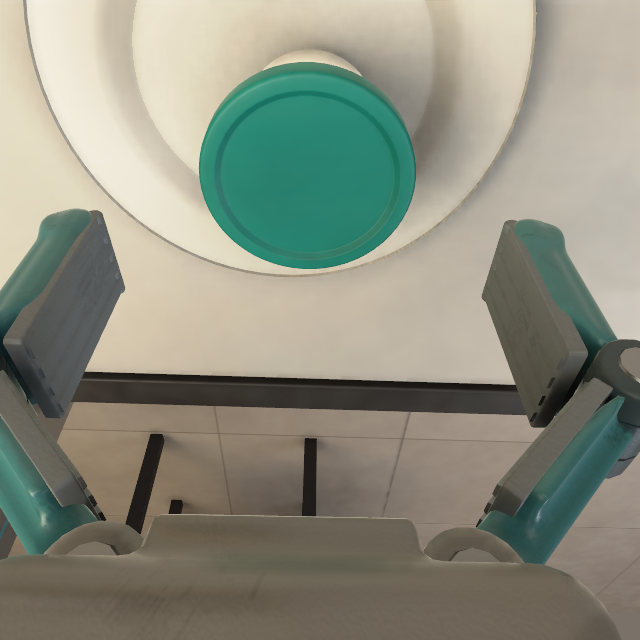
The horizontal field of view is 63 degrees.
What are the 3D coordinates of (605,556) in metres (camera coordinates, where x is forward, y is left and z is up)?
(2.353, -1.275, -1.056)

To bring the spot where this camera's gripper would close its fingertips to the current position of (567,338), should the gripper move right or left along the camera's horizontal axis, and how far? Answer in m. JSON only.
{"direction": "right", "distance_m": 0.050}

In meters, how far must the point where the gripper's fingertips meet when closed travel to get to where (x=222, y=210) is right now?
0.055

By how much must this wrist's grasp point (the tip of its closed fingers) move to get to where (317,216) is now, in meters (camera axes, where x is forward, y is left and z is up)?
(0.046, -0.003, 0.019)

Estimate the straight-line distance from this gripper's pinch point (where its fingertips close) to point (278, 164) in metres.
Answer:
0.047

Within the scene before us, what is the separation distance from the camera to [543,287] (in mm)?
109

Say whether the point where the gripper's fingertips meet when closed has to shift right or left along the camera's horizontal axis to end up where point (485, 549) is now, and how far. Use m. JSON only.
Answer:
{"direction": "right", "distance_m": 0.026}

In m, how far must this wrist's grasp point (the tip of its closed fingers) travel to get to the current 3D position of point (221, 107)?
0.056

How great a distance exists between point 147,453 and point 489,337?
1.547 m

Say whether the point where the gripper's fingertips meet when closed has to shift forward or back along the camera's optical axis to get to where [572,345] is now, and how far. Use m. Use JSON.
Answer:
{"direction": "back", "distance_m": 0.038}

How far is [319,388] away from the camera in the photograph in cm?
33.1

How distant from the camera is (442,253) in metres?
0.264

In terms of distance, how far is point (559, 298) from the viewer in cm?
10.5

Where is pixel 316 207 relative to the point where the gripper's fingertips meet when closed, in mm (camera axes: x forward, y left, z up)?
(44, -3, 21)

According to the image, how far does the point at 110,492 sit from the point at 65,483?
7.013 ft

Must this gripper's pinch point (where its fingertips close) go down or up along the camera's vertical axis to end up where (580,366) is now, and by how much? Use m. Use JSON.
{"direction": "down", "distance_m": 0.026}

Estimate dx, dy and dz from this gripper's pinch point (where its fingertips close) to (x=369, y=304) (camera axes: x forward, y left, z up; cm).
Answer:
(15.3, -3.1, -0.9)

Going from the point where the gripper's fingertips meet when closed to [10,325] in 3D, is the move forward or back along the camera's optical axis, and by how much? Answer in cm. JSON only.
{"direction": "back", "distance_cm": 3.5}

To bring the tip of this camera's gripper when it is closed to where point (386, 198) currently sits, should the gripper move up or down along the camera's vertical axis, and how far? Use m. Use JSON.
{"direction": "up", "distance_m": 0.024}

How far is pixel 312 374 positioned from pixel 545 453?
0.830ft
